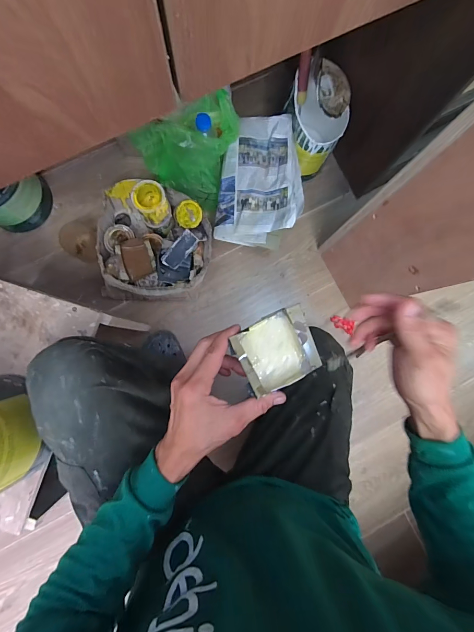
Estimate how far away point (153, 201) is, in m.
0.683
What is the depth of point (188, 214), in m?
0.729
